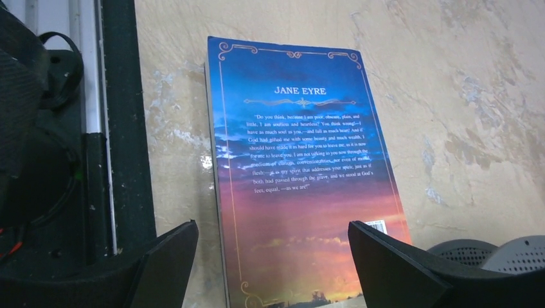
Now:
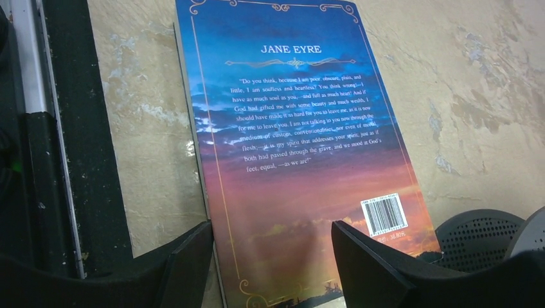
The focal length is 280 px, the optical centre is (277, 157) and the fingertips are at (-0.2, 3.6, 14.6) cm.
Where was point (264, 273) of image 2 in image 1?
[262, 278]
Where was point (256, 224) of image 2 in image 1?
[259, 236]
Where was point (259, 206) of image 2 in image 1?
[262, 221]
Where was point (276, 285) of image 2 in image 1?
[271, 289]
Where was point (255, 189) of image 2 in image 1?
[260, 208]
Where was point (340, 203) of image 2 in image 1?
[332, 224]
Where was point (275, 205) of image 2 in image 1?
[276, 222]
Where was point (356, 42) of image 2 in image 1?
[357, 85]
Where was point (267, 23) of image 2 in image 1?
[281, 68]
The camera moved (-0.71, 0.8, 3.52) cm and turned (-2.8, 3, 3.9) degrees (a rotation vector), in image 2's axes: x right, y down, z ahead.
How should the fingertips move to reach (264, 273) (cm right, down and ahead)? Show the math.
Same point in image 1: (262, 278)
Lens distortion: small
With the camera's turn undone = (262, 278) rotated by (2.8, -3, -3.9) degrees = (255, 264)
Shift in x = 255 - 264 = -9 px, too small to triangulate
Estimated depth ≈ 14.7 cm
Right of the camera = (x - centre x) · depth / focal length = (264 - 277) · 14.7 / 280 = -0.7 cm
Down from the camera = (y - centre y) · depth / focal length = (273 - 157) · 14.7 / 280 = 6.1 cm
From the fingertips = (right, down, depth) - fingertips = (-0.7, 6.1, 14.7) - (-0.2, 3.6, 14.6) = (-0.5, 2.5, 0.1) cm
Between the fingers? no
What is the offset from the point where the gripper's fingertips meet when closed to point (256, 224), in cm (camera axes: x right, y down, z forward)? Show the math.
Same point in image 1: (259, 236)
Lens distortion: small
With the camera's turn undone = (259, 236) rotated by (2.8, -3, -3.9) degrees = (249, 223)
Shift in x = 249 - 256 = -7 px, too small to triangulate
Estimated depth ≈ 15.4 cm
Right of the camera = (x - centre x) · depth / focal length = (256 - 277) · 15.4 / 280 = -1.2 cm
Down from the camera = (y - centre y) · depth / focal length = (224 - 157) · 15.4 / 280 = 3.7 cm
From the fingertips = (right, down, depth) - fingertips = (-1.2, 3.7, 15.4) - (-0.2, 3.6, 14.6) = (-1.0, 0.1, 0.8) cm
Between the fingers? maybe
